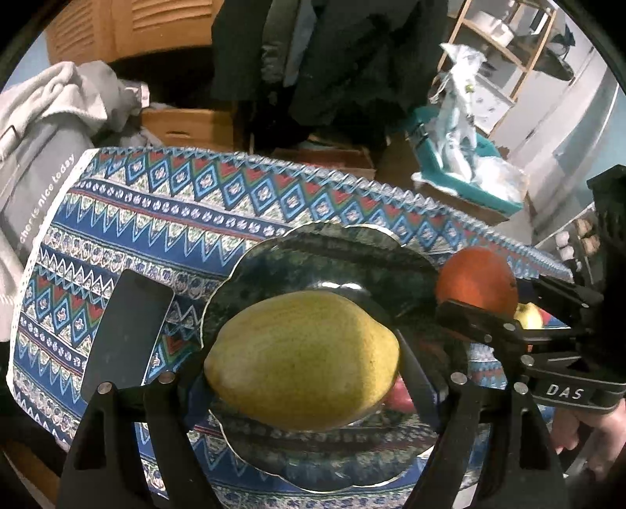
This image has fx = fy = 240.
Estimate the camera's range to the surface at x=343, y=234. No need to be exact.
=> Seen from the camera, the surface at x=343, y=234 lies at a depth of 10in.
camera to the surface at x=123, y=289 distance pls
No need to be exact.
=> Seen from the camera, the surface at x=123, y=289 lies at a depth of 8in.
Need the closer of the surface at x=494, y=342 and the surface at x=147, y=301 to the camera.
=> Measured from the camera, the closer of the surface at x=494, y=342 and the surface at x=147, y=301 is the surface at x=494, y=342.
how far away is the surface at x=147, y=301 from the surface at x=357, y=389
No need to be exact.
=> The real-world distance between the surface at x=357, y=389 and the surface at x=147, y=301 is approximately 9in.
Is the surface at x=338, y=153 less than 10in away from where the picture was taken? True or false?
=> false
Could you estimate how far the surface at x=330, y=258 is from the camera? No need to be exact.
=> From the viewpoint of this photo, the surface at x=330, y=258 is 10in away.
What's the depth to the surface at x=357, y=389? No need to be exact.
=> The surface at x=357, y=389 appears at a camera distance of 3in.
